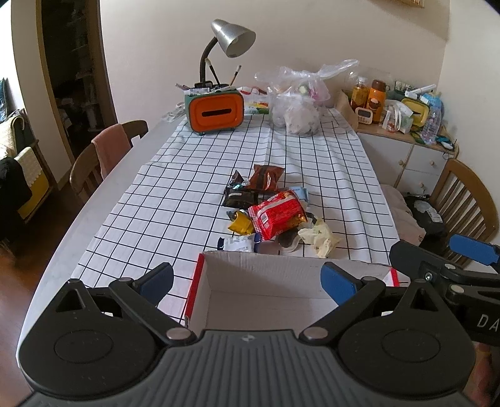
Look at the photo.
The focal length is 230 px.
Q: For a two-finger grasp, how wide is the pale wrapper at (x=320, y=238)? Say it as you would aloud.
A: six centimetres
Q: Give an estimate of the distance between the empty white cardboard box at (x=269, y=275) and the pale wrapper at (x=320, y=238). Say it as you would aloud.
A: fourteen centimetres
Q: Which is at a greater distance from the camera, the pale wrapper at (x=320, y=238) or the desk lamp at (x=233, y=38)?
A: the desk lamp
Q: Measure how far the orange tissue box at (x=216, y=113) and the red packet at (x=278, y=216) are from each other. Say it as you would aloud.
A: forty-seven centimetres
